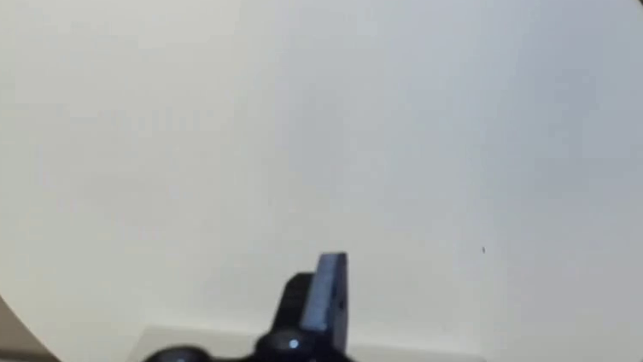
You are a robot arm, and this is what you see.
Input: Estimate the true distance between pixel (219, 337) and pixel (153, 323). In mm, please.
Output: 102
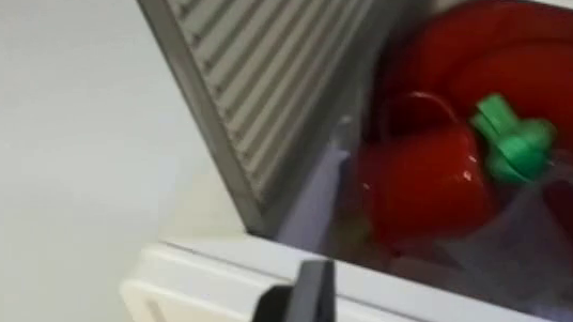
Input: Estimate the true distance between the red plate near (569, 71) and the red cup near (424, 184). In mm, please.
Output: 120
